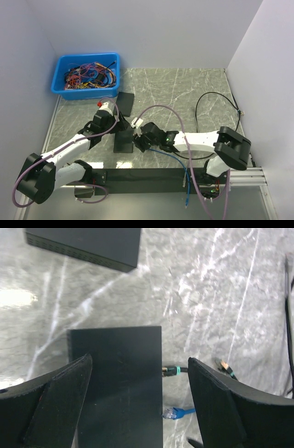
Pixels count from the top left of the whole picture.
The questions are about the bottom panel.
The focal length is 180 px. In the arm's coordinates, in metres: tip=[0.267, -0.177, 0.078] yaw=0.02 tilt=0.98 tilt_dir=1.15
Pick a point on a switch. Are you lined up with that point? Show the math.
Switch: at (115, 384)
Where the gripper would land, going straight down: (119, 355)
Error right in the image ≈ -0.005 m
Error up in the image ≈ -0.030 m
Image right, in the arm's axes = (cos(yaw), sin(yaw)) = (cos(0.02), sin(0.02)) = (1.000, 0.020)
Image up, in the arm's axes = (-sin(yaw), cos(yaw)) = (-0.020, 1.000)
Move = error right × image right + error up × image up = -0.005 × (1.000, 0.020) + (-0.030) × (-0.020, 1.000) = (-0.004, -0.030) m
Target = tip + move = (0.267, -0.177) + (-0.004, -0.030) = (0.263, -0.207) m
Length of the move = √((-0.004)² + (-0.030)²) = 0.030 m
Lined up (within 0.02 m)? 0.030 ≥ 0.02, so no
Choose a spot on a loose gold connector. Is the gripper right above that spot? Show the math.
Loose gold connector: at (225, 367)
Where the gripper would land, going straight down: (119, 355)
Error right in the image ≈ 0.191 m
Error up in the image ≈ -0.031 m
Image right, in the arm's axes = (cos(yaw), sin(yaw)) = (cos(0.02), sin(0.02)) = (1.000, 0.020)
Image up, in the arm's axes = (-sin(yaw), cos(yaw)) = (-0.020, 1.000)
Move = error right × image right + error up × image up = 0.191 × (1.000, 0.020) + (-0.031) × (-0.020, 1.000) = (0.192, -0.027) m
Target = tip + move = (0.267, -0.177) + (0.192, -0.027) = (0.459, -0.204) m
Length of the move = √(0.192² + (-0.027)²) = 0.194 m
Lined up (within 0.02 m)? 0.194 ≥ 0.02, so no
